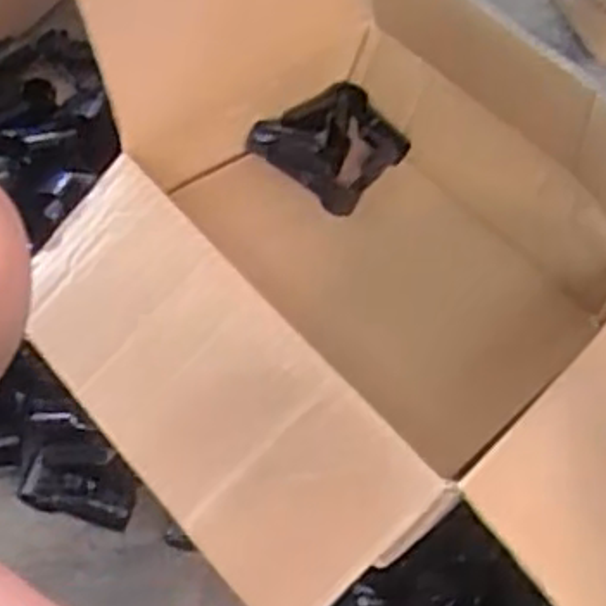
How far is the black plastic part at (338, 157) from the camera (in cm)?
84.1
